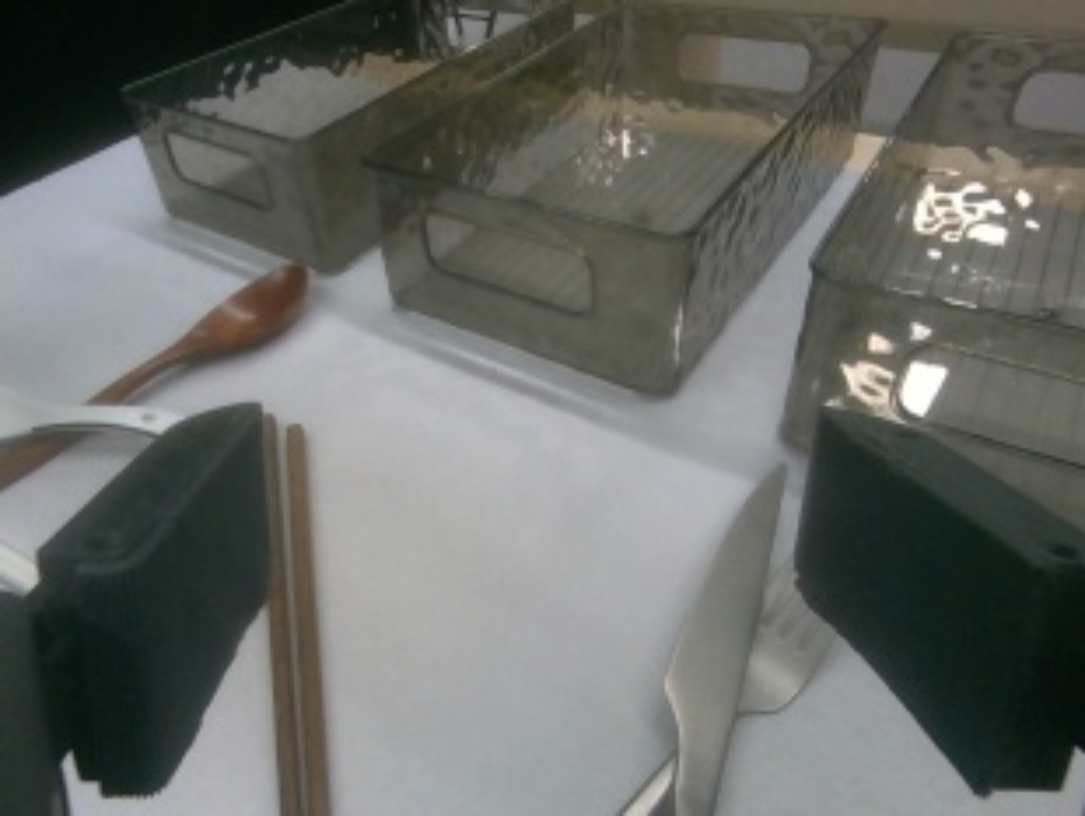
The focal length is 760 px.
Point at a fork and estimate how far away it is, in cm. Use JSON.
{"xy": [792, 639], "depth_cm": 22.5}
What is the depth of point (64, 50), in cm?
78.3
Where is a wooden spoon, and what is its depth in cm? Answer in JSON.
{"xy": [257, 313], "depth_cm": 36.3}
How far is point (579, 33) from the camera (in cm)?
45.0
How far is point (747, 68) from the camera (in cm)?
46.3
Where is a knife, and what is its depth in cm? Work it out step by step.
Location: (708, 656)
Opposite edges: (684, 630), (749, 645)
Span in pixels = √((749 - 684)² + (645 - 630)²) = 67 px
True span ≈ 1.9 cm
Depth = focal length · true span / span in pixels = 760 · 1.9 / 67 = 21.6 cm
